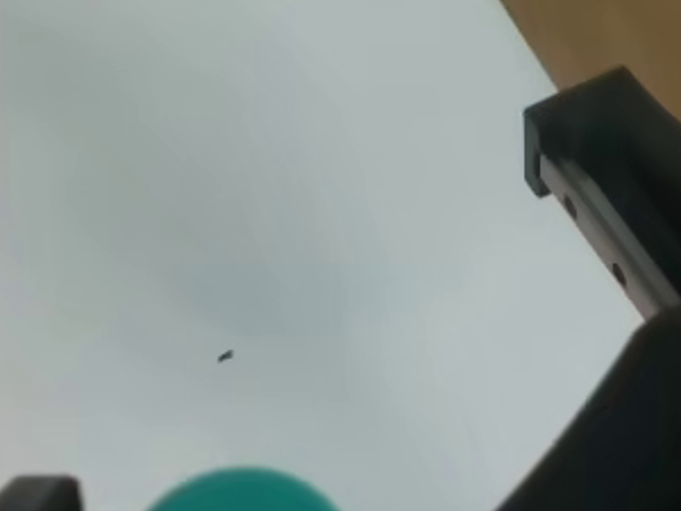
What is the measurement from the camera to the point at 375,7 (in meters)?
0.629

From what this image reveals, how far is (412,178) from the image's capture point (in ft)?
1.941

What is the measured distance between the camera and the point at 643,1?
118.33 inches

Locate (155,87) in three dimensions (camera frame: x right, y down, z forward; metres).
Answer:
(-0.069, -0.063, 0.514)

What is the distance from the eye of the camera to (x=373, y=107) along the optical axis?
23.45 inches

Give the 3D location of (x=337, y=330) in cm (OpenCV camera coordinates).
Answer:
(-0.1, 2.8, 52.0)

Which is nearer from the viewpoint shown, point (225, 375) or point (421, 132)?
point (225, 375)

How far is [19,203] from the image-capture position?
0.449m

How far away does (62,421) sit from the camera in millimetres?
422

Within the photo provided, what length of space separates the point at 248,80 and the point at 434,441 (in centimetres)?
16.0

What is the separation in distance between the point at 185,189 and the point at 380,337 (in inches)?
3.82

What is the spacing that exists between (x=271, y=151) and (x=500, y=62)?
7.21 inches

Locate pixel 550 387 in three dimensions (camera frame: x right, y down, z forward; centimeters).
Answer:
(9.0, 5.6, 59.0)

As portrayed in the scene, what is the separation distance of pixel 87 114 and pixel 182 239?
0.180 ft

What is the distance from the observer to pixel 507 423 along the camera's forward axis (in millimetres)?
559

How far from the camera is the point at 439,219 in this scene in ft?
1.944

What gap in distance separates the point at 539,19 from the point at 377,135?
219.5 centimetres

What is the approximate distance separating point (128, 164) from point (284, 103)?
3.68 inches

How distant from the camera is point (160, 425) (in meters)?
0.446

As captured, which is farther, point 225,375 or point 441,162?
point 441,162
